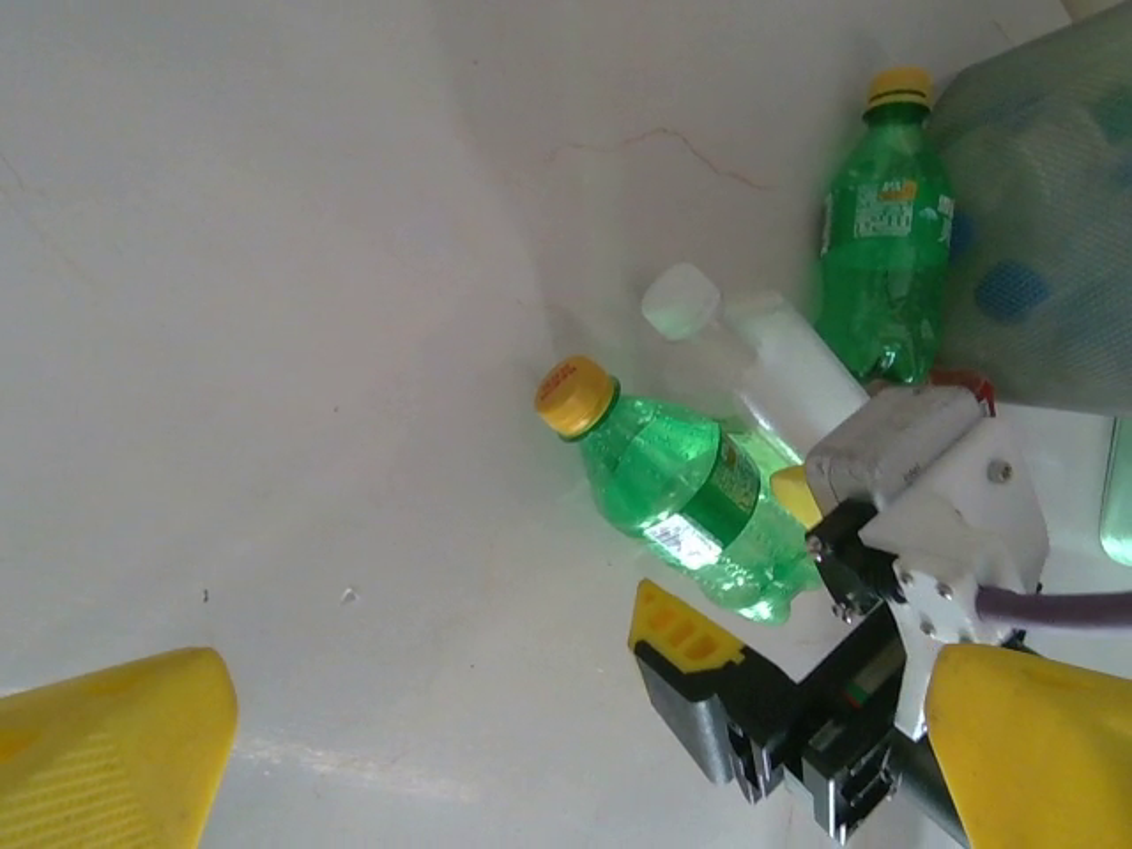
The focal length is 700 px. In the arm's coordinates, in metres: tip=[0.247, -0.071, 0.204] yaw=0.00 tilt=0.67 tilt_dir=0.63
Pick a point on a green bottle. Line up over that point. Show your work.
Green bottle: pixel (890, 202)
Where the gripper would land: (298, 491)
Gap right in the image ≈ 0.268 m
Gap up in the image ≈ 0.122 m
Image right, in the arm's axes = (cos(yaw), sin(yaw)) = (cos(0.00), sin(0.00)) = (1.000, 0.000)
Image up, in the arm's axes = (-sin(yaw), cos(yaw)) = (0.000, 1.000)
Move = gap right · image right + gap up · image up = 0.268 · (1.000, 0.000) + 0.122 · (0.000, 1.000) = (0.268, 0.122) m
New position = tip + move = (0.247, -0.071) + (0.268, 0.122) = (0.515, 0.051) m
Distance to move = √(0.268² + 0.122²) = 0.294 m
Lined up already (within 0.02 m)? 0.294 ≥ 0.02, so no
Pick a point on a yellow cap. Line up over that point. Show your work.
Yellow cap: pixel (575, 393)
Where the gripper would land: (298, 491)
Gap right in the image ≈ 0.093 m
Gap up in the image ≈ 0.033 m
Image right, in the arm's axes = (cos(yaw), sin(yaw)) = (cos(0.00), sin(0.00)) = (1.000, 0.000)
Image up, in the arm's axes = (-sin(yaw), cos(yaw)) = (0.000, 1.000)
Move = gap right · image right + gap up · image up = 0.093 · (1.000, 0.000) + 0.033 · (0.000, 1.000) = (0.093, 0.033) m
New position = tip + move = (0.247, -0.071) + (0.093, 0.033) = (0.340, -0.038) m
Distance to move = √(0.093² + 0.033²) = 0.099 m
Lined up already (within 0.02 m)? 0.099 ≥ 0.02, so no
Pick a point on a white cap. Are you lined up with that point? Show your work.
White cap: pixel (681, 301)
Where the gripper would land: (298, 491)
Gap right in the image ≈ 0.145 m
Gap up in the image ≈ 0.070 m
Image right, in the arm's axes = (cos(yaw), sin(yaw)) = (cos(0.00), sin(0.00)) = (1.000, 0.000)
Image up, in the arm's axes = (-sin(yaw), cos(yaw)) = (0.000, 1.000)
Move = gap right · image right + gap up · image up = 0.145 · (1.000, 0.000) + 0.070 · (0.000, 1.000) = (0.145, 0.070) m
New position = tip + move = (0.247, -0.071) + (0.145, 0.070) = (0.392, -0.001) m
Distance to move = √(0.145² + 0.070²) = 0.161 m
Lined up (within 0.02 m)? 0.161 ≥ 0.02, so no
